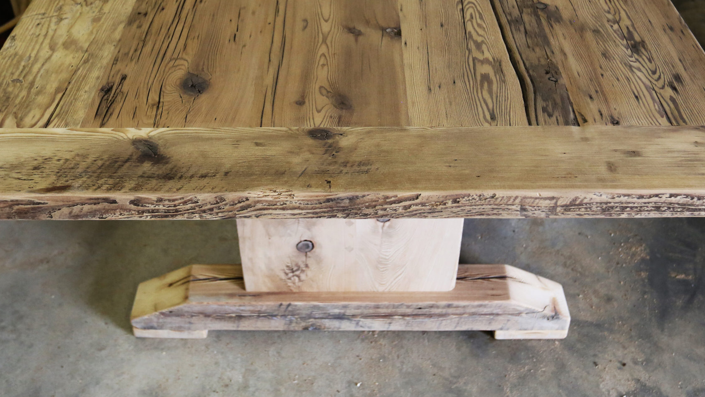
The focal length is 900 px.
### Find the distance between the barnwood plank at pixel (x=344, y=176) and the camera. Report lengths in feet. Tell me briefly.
Maybe 3.5ft.

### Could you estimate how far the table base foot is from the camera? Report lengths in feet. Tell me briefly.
Somewhere near 5.2ft.

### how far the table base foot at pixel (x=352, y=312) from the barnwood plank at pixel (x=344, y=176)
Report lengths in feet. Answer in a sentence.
They're about 1.9ft apart.

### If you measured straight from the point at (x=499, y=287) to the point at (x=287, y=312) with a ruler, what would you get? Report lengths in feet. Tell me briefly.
Best guess: 1.2ft.

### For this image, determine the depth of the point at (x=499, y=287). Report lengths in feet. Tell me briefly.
Close to 5.2ft.

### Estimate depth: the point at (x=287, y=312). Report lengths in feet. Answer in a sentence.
I'd say 5.2ft.

